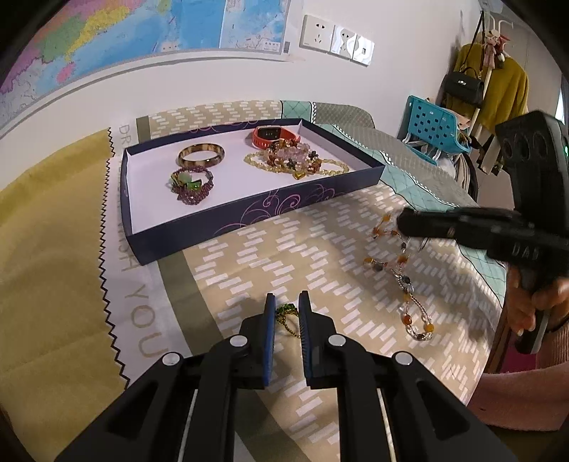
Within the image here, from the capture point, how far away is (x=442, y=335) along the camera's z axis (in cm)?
13.1

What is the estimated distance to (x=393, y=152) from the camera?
0.381m

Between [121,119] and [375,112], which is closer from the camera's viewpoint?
[121,119]

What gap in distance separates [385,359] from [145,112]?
1.437 feet

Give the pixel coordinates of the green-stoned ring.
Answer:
(286, 310)

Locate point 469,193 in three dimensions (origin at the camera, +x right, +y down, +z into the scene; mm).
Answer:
(1016, -288, 858)

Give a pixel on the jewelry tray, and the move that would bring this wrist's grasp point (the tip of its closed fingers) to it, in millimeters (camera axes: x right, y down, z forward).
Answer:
(249, 213), offset (-29, -61, 46)

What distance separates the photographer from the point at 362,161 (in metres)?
0.283

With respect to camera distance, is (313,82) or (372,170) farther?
(313,82)

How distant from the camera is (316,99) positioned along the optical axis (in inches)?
17.89

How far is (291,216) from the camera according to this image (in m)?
0.204

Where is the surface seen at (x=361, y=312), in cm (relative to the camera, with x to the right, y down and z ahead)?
(5.6, 4.8, 14.7)

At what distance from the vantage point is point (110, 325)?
105 millimetres

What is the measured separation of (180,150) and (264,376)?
291mm

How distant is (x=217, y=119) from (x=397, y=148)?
0.383 meters

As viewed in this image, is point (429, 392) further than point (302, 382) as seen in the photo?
No

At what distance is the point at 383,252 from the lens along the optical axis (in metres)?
0.191

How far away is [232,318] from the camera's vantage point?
0.428 ft

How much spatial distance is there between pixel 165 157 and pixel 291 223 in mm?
198
